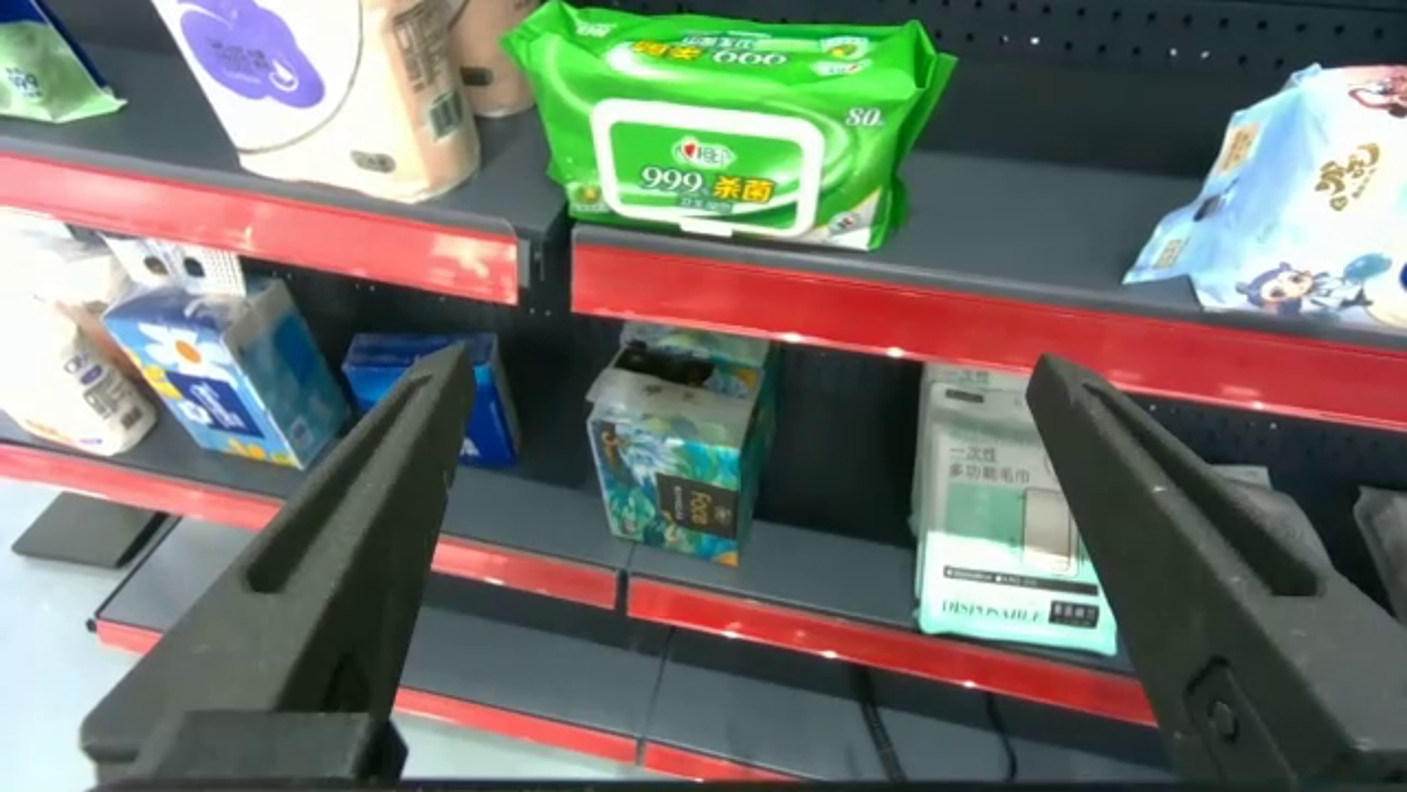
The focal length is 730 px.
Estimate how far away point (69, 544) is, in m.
1.238
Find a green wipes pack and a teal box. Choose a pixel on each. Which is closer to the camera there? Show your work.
Green wipes pack: pixel (735, 128), depth ≈ 34.6 cm
Teal box: pixel (223, 350), depth ≈ 64.4 cm
Depths: 34.6 < 64.4
Closer: green wipes pack
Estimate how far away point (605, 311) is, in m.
0.422
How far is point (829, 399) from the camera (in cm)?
83.7
